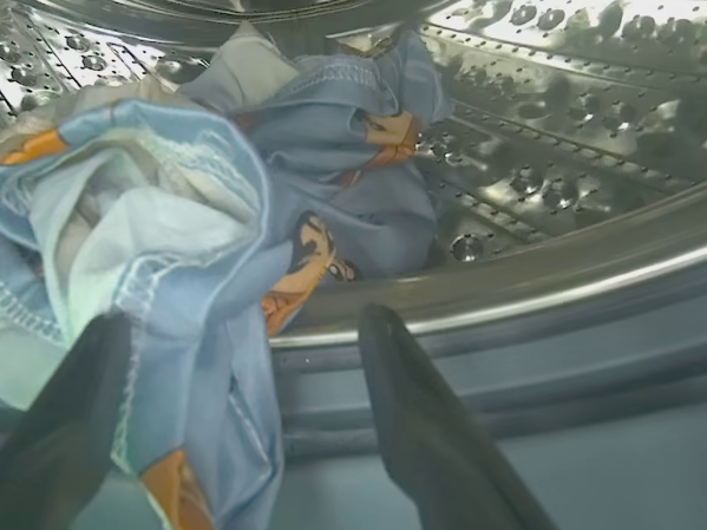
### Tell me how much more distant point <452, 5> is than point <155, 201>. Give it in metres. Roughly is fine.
0.24

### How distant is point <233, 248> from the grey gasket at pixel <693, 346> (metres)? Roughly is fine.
0.10

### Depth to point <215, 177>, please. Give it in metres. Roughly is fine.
0.11

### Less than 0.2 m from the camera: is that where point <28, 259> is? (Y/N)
Y

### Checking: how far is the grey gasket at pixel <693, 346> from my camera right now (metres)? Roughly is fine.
0.13

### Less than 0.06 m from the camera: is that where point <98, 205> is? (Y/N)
N

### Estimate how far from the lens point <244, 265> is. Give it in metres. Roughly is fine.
0.11

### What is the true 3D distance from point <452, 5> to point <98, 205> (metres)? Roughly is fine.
0.30

